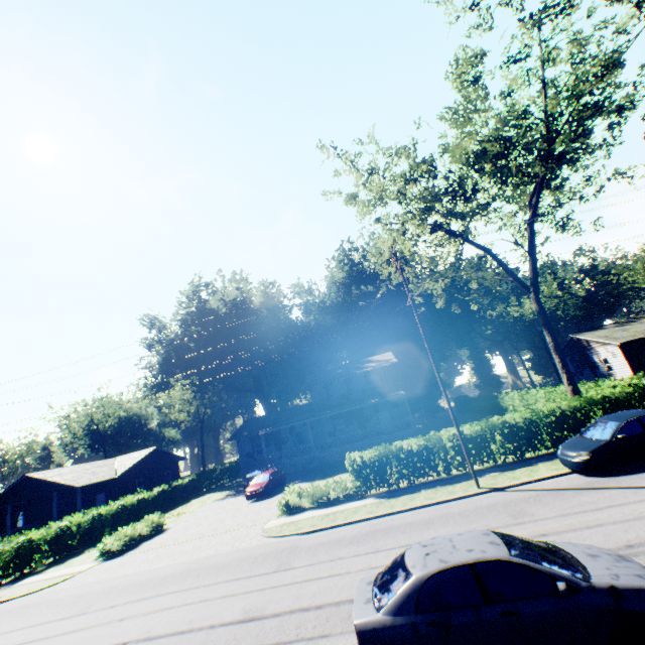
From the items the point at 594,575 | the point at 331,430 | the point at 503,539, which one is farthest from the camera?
the point at 331,430

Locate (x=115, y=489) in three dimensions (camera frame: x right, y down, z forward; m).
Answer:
(-21.85, 17.60, 34.03)

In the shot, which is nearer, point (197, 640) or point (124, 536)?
point (197, 640)

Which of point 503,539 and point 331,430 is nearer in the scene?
point 503,539

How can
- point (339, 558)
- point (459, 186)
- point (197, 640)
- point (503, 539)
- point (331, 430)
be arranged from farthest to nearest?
1. point (331, 430)
2. point (459, 186)
3. point (339, 558)
4. point (197, 640)
5. point (503, 539)

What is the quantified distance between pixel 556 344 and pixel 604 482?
9.73 m

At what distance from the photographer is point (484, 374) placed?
70.2 meters

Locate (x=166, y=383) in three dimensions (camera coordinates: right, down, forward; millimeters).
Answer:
(-27385, 10723, 56719)

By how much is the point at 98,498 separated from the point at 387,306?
152 ft

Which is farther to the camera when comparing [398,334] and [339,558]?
[398,334]

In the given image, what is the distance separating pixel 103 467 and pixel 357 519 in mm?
34477

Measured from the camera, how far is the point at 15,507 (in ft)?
117

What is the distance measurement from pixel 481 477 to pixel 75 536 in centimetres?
2861

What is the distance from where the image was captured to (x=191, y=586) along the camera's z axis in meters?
11.5

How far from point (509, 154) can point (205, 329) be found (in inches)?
1799

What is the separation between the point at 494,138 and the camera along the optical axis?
16.5 metres

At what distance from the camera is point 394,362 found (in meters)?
36.1

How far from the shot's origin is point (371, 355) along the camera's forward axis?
67250 mm

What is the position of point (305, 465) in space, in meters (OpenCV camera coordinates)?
(-1.63, 14.01, 31.69)

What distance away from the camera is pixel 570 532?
844cm

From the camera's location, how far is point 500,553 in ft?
17.1

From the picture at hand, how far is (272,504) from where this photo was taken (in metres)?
22.0

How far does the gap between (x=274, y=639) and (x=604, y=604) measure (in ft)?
21.5
